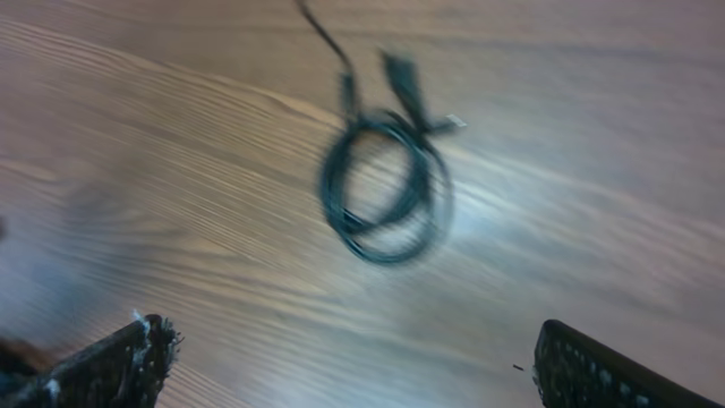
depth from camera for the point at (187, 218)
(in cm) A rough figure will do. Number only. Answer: 38
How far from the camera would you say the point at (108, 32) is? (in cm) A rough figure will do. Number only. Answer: 43
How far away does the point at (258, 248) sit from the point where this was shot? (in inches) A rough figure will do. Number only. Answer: 14
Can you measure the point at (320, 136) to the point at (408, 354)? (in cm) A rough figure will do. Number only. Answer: 21
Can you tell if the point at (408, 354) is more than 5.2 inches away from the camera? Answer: Yes
